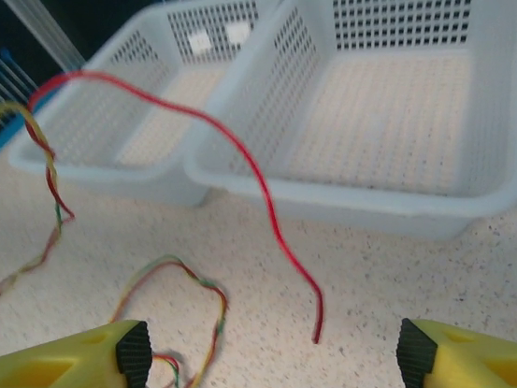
Operator: Horizontally speaking, is the basket seen at x=381, y=100 right of the tool tip? Yes or no?
Robot: yes
Operator: In gripper-forward terms, how far away is the basket seen at x=381, y=100 from the tips? A rough figure will do.
Robot: approx. 380 mm
